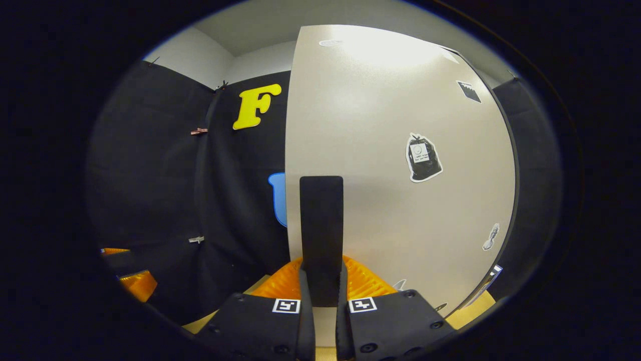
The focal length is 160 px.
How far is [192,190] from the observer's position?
638 millimetres

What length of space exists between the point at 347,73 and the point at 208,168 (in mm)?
801

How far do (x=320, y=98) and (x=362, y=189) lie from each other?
5.44 inches

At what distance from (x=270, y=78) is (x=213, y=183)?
2.409ft

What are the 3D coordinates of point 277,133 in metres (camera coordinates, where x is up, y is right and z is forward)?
(0.286, -0.220, 0.736)

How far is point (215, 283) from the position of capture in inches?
24.10

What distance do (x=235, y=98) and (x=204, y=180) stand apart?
1.871ft

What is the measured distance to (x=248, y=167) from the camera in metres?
0.71

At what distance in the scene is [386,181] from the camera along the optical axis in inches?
7.00

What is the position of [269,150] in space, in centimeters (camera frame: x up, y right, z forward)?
(18.2, -25.1, 72.4)

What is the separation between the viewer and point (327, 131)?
175 mm

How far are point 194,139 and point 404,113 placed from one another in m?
0.98

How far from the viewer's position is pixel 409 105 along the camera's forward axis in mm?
174

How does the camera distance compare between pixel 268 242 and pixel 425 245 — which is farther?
pixel 268 242

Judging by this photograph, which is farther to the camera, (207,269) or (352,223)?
(207,269)

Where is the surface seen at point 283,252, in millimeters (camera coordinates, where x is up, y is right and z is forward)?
(-382, -190, 714)

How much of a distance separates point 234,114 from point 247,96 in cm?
13.7

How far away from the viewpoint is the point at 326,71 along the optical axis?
176 mm

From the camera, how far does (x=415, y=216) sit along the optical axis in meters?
0.18

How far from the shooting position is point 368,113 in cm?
17.6

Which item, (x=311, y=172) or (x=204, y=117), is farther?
(x=204, y=117)
